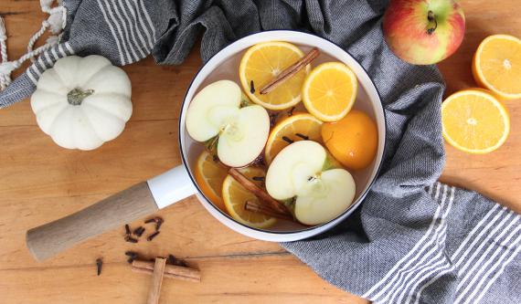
Query: What's your best estimate of how long the cinnamon stick @ (168, 271) is?
Options: 20.1cm | 33.6cm | 7.2cm | 12.0cm
Result: 7.2cm
Query: what is distance between the white enamel pot rim @ (300, 41) and the cinnamon stick @ (168, 271)
Options: 27.1cm | 121.4cm | 57.4cm | 12.8cm
Result: 27.1cm
Query: Tell me the distance between the white pumpkin @ (82, 101) and the halved apple @ (310, 183).
Options: 24.6cm | 39.0cm
Result: 24.6cm
Query: In the real world, how wide is the white pumpkin?
Options: 5.9cm | 10.0cm
Result: 10.0cm
Query: Planning a pinch grasp: is the white enamel pot rim narrower than the 10cm finger gap?
Options: Yes | No
Result: No
Query: What depth does the camera see the halved apple @ (310, 183) at?
Options: 39.6cm | 79.1cm
Result: 79.1cm
Query: What's the grasp width for the halved apple @ (310, 183)?
Options: 5.4cm | 8.4cm
Result: 8.4cm
